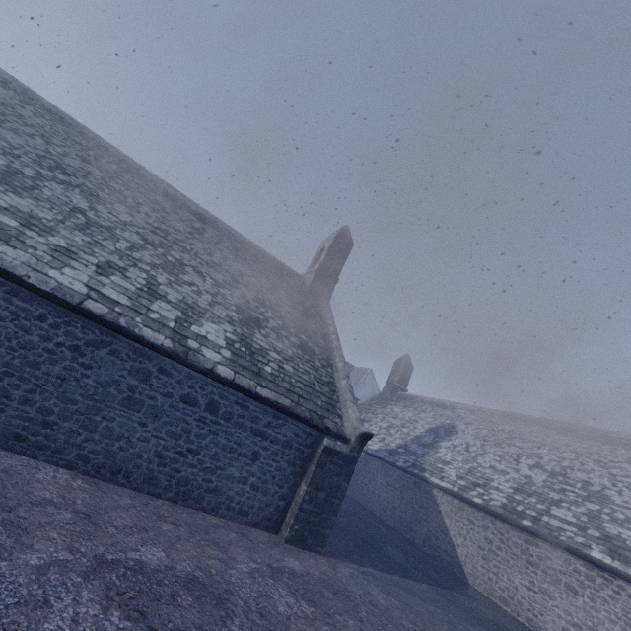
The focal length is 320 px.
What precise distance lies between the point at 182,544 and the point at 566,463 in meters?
17.3

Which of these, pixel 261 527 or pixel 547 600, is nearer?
pixel 261 527

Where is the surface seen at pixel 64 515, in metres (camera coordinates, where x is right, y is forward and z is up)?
(-3.84, 4.82, -3.05)

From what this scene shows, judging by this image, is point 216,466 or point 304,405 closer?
point 216,466

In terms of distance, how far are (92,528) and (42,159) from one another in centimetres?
989

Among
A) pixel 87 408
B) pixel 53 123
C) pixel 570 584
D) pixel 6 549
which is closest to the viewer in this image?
pixel 6 549

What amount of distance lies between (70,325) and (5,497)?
310cm

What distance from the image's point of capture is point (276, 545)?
7.39m

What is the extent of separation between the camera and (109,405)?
261 inches

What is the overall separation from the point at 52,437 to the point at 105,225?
5570mm

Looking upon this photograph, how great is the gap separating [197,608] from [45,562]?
1974 millimetres

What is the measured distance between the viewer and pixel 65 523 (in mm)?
4660

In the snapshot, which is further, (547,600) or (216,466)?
(547,600)

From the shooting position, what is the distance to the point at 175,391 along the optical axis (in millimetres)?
7223

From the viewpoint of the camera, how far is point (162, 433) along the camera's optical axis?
7027 mm

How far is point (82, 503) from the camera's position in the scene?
535 cm

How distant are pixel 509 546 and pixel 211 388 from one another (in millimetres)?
13055

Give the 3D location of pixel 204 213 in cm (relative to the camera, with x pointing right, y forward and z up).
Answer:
(-495, 1407, 455)

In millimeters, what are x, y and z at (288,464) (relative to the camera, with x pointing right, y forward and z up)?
(-714, 8312, -3935)

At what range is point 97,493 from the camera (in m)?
5.88

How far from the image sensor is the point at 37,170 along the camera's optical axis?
8570mm

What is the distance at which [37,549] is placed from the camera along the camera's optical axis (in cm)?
393

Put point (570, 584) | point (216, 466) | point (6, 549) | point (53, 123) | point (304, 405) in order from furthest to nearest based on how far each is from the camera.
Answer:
point (53, 123), point (570, 584), point (304, 405), point (216, 466), point (6, 549)
